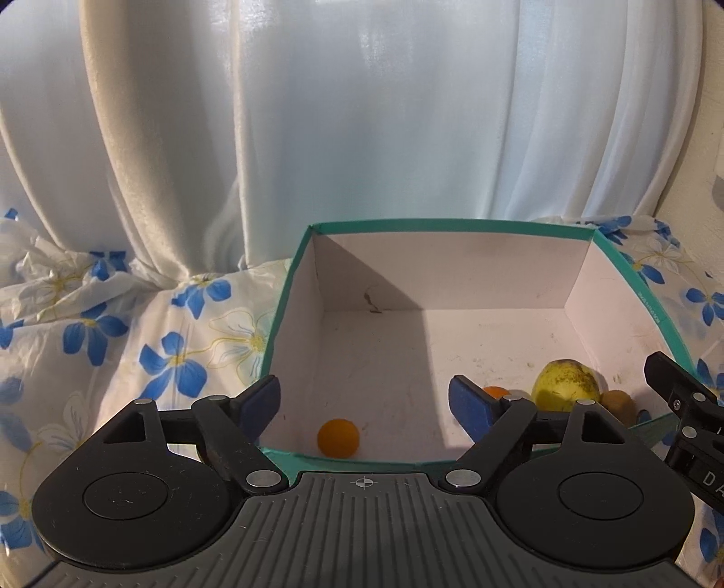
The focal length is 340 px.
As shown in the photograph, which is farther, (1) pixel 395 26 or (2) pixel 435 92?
(2) pixel 435 92

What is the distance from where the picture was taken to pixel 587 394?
20.4 centimetres

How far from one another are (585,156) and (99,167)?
25.02 inches

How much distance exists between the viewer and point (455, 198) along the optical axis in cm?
40.7

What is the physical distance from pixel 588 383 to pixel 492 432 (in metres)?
0.192

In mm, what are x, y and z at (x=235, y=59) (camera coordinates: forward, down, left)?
(224, -208, 110)

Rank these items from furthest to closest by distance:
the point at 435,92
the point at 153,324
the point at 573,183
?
the point at 573,183 > the point at 153,324 > the point at 435,92

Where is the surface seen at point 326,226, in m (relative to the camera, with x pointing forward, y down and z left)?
(0.289, -0.062, 0.031)

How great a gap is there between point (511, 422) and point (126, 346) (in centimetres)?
40.3

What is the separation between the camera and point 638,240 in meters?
0.448

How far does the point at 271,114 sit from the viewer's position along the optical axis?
0.904 ft

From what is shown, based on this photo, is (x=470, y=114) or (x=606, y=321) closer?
(x=606, y=321)

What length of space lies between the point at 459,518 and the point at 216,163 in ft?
1.203

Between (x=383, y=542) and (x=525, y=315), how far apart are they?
343 mm

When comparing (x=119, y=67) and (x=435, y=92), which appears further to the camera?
(x=435, y=92)

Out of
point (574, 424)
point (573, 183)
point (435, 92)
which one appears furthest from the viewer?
point (573, 183)

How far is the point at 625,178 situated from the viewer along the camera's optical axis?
0.408 m

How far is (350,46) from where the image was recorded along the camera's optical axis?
0.837 feet

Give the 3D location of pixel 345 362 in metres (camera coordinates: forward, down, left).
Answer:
(0.308, 0.058, 0.016)

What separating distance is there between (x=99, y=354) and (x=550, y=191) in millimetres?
624

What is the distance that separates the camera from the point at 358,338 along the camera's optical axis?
1.079 feet

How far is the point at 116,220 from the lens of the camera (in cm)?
34.6

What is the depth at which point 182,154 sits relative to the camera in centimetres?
29.3
